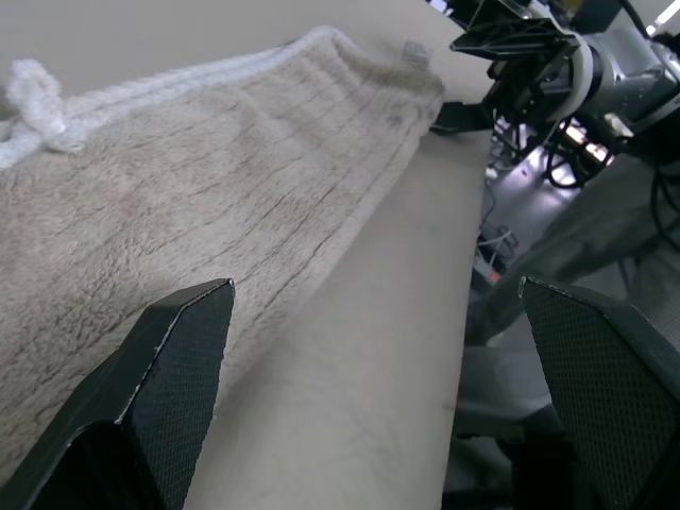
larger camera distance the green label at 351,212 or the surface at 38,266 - no green label in view
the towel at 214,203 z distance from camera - 15 cm
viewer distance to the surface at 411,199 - 24 cm
